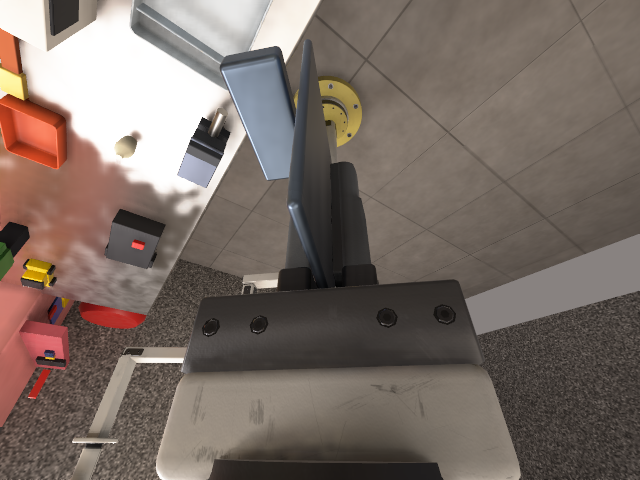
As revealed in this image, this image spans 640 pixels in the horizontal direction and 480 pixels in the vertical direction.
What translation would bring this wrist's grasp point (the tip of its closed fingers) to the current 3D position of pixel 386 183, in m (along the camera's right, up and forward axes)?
(0.426, 0.337, 1.664)

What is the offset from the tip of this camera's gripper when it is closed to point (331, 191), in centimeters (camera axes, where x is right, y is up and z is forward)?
(0.1, -0.9, -1.8)

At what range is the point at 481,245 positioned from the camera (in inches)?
91.76

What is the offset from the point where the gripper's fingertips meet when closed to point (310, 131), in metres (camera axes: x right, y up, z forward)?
(-0.006, -0.001, -0.057)

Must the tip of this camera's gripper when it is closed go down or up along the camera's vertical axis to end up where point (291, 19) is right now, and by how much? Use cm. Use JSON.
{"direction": "up", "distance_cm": 31.3}

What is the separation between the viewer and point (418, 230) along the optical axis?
85.66 inches

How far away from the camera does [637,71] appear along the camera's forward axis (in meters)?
1.25

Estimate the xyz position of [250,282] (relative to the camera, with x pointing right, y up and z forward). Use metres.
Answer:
(-0.198, -0.121, 0.787)

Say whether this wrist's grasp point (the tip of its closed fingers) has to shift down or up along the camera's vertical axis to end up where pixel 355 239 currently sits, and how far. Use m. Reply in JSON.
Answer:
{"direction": "down", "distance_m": 0.028}

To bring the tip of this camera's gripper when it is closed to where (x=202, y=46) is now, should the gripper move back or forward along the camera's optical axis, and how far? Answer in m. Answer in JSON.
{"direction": "forward", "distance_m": 0.299}

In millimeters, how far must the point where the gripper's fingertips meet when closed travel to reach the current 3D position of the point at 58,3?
454

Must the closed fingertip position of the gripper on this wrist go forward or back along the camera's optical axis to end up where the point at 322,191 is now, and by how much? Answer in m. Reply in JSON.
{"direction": "back", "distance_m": 0.043}

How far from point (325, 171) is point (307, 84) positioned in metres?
0.03

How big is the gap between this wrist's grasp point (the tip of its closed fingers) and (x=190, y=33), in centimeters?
48.4

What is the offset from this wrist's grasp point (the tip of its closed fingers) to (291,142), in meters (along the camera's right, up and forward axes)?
(-0.016, 0.013, -0.009)

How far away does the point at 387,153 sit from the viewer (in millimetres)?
1609

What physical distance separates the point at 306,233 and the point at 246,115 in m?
0.08

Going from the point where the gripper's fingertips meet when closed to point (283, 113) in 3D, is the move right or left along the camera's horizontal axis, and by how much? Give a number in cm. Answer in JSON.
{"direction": "left", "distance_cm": 1.8}

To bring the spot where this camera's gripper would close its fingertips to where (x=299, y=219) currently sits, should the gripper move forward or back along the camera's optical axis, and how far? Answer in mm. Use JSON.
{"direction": "back", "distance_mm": 75}

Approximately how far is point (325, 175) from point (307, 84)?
0.03 m
